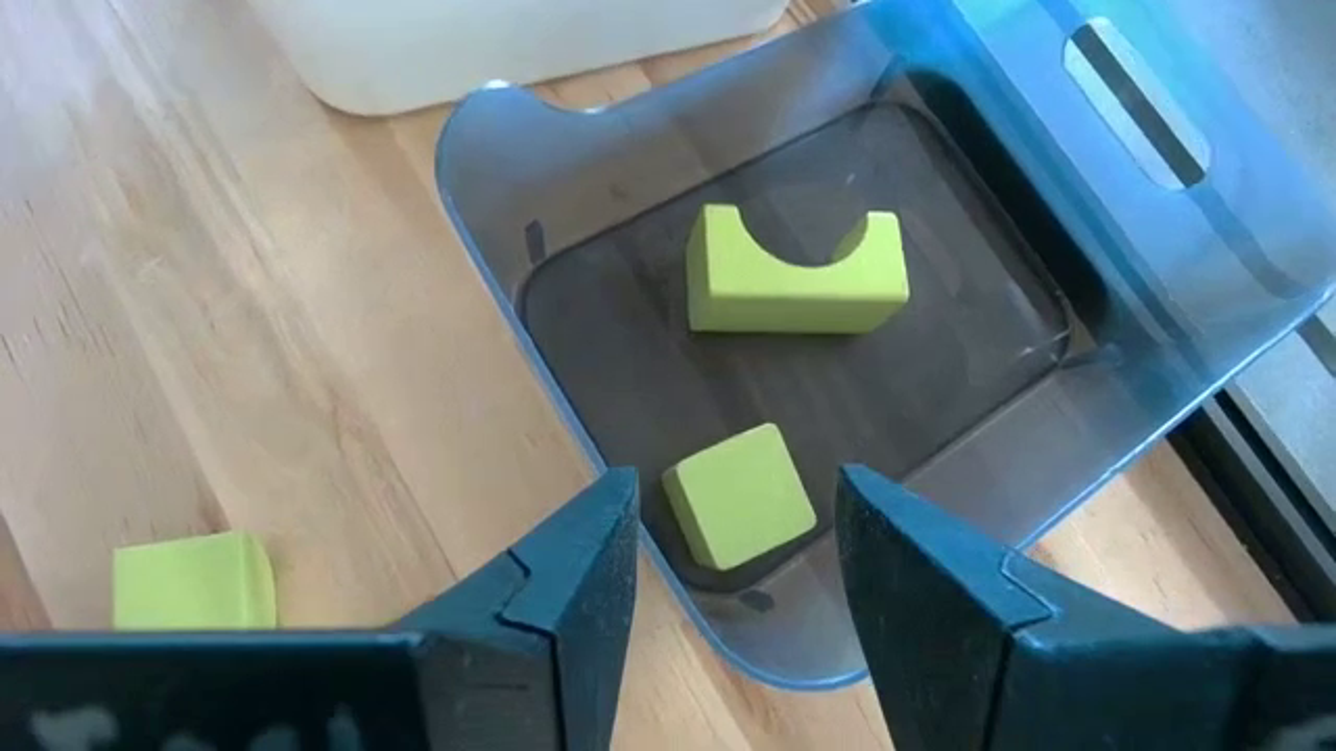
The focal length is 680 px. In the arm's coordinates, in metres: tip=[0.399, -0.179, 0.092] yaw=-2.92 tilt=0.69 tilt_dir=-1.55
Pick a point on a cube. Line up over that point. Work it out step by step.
Cube: pixel (737, 497)
Spot straight below the gripper: (663, 542)
Error right in the picture ≈ 0.016 m
Error up in the picture ≈ 0.010 m
Picture right, in the arm's axes = (cos(yaw), sin(yaw)) = (cos(-2.92), sin(-2.92)) = (-0.976, -0.220)
Picture up, in the arm's axes = (-sin(yaw), cos(yaw)) = (0.220, -0.976)
Move = error right * picture right + error up * picture up = 0.016 * (-0.976, -0.220) + 0.010 * (0.220, -0.976) = (-0.013, -0.013) m
Target = tip + move = (0.399, -0.179) + (-0.013, -0.013) = (0.386, -0.192) m
Distance to move = sqrt((-0.013)^2 + (-0.013)^2) = 0.018 m
Lined up before the move (within 0.02 m)? 0.018 < 0.02, so yes
